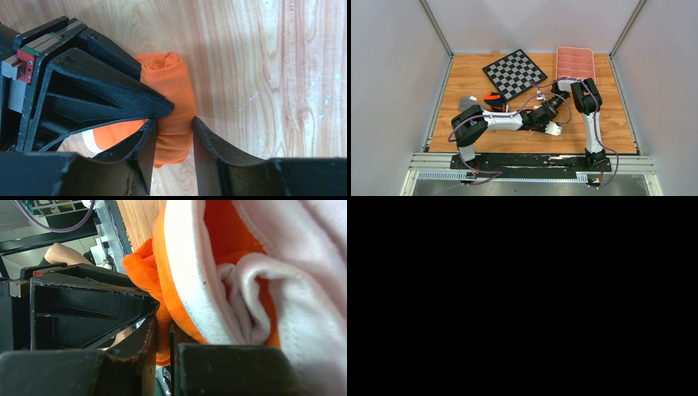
Input: I want to know the distance between the gripper fingertips and the orange underwear @ column 175, row 91.
Output: About 3 centimeters.
